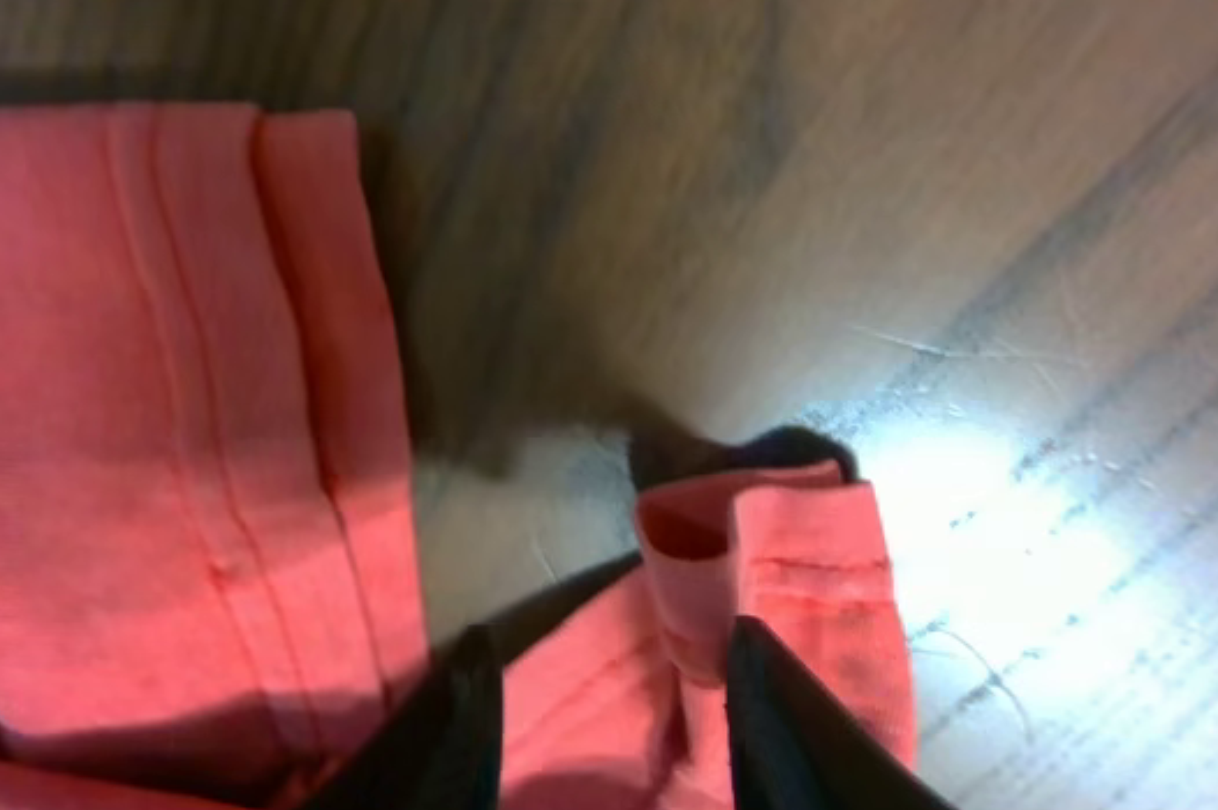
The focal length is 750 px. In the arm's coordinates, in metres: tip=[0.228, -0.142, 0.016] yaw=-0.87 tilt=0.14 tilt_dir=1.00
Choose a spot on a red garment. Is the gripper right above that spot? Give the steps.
Red garment: pixel (144, 558)
Spot straight below the gripper: (616, 568)
Error right in the picture: about -0.067 m
Error up in the picture: about 0.008 m
Picture right, in the arm's axes = (cos(yaw), sin(yaw)) = (cos(-0.87), sin(-0.87)) = (0.645, -0.764)
Picture up, in the arm's axes = (-sin(yaw), cos(yaw)) = (0.764, 0.645)
Move = error right * picture right + error up * picture up = -0.067 * (0.645, -0.764) + 0.008 * (0.764, 0.645) = (-0.037, 0.056) m
Target = tip + move = (0.228, -0.142) + (-0.037, 0.056) = (0.191, -0.086) m
Distance to move = sqrt((-0.037)^2 + 0.056^2) = 0.067 m
Lined up (within 0.02 m)? 0.067 >= 0.02, so no
